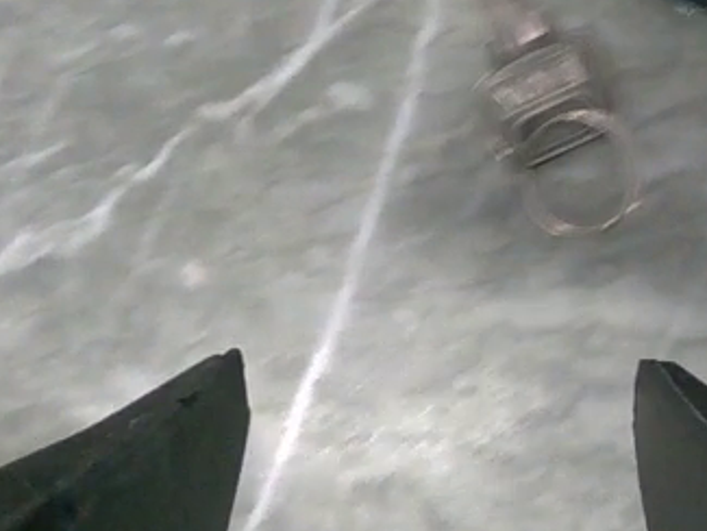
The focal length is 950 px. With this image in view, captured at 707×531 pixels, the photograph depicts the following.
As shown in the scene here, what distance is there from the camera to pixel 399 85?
7.20 inches

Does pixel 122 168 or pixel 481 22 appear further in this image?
pixel 122 168

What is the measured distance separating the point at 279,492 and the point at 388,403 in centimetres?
3.6

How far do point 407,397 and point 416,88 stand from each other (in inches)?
2.52

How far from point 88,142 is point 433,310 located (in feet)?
0.28

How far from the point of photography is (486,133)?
17.9 centimetres

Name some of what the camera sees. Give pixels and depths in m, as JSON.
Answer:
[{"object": "single silver key", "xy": [538, 101], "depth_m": 0.173}]

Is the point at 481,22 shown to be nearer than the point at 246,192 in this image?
Yes

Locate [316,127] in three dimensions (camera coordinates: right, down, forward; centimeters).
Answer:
(-0.7, -2.8, 19.2)

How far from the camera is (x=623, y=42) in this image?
165 mm

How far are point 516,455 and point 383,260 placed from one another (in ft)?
0.16

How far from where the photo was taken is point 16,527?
0.09 metres

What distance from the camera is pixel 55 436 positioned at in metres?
0.24

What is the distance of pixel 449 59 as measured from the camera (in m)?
0.18

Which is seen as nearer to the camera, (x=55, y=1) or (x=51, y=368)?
(x=55, y=1)

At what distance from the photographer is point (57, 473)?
0.332 feet

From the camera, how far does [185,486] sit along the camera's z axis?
121 millimetres

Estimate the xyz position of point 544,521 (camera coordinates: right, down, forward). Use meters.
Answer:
(0.040, 0.053, 0.193)
